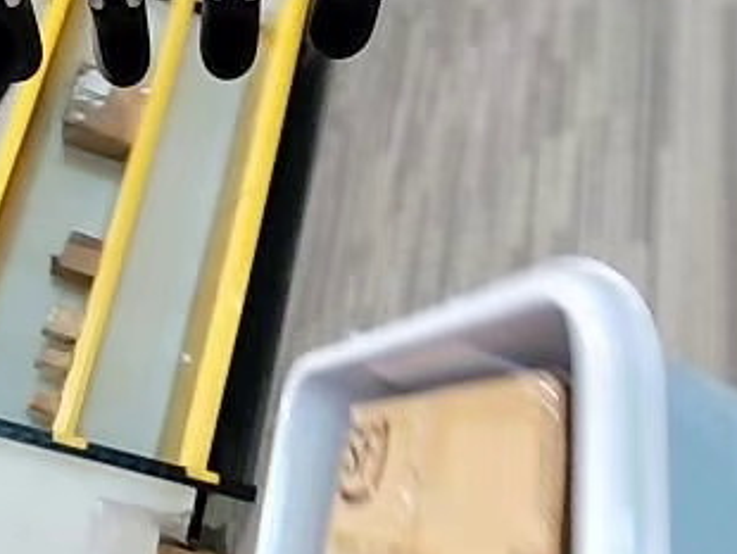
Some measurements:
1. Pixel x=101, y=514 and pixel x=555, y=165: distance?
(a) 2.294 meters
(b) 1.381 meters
b
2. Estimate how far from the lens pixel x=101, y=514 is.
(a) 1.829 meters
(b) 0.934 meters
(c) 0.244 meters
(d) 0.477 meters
a
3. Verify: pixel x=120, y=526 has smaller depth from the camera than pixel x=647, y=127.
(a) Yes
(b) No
b
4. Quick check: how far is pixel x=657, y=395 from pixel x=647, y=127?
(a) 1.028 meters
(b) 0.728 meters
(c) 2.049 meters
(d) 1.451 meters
b
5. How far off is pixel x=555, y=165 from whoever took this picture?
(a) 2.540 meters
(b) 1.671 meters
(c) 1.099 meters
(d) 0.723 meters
c
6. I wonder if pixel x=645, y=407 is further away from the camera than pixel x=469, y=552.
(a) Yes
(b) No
b
